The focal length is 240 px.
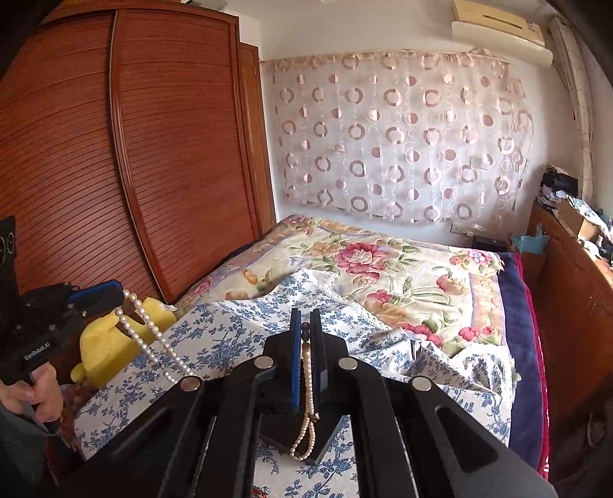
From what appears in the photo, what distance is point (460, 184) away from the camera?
5.009 feet

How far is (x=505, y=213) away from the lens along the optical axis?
139.2 cm

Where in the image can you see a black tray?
(279, 425)

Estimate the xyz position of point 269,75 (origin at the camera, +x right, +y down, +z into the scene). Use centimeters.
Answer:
(-33.4, -174.2, 173.3)

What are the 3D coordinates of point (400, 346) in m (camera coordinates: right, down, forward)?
(0.277, 0.253, 0.610)

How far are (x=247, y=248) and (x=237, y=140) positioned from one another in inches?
23.95

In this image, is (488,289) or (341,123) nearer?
(488,289)

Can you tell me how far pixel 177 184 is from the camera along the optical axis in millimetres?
887

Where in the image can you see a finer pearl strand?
[306, 421]

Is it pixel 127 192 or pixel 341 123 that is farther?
pixel 341 123

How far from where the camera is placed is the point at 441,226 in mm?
1778

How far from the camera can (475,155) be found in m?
1.341

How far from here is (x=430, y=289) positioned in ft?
2.981

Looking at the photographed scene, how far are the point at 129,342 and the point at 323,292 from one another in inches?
29.15

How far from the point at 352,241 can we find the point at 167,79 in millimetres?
1264

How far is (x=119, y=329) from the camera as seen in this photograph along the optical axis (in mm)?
550

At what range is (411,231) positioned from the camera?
76.35 inches

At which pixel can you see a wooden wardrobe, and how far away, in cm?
(134, 153), 65.8 cm

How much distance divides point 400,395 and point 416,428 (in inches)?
0.62

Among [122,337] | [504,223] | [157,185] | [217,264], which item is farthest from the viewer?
[504,223]
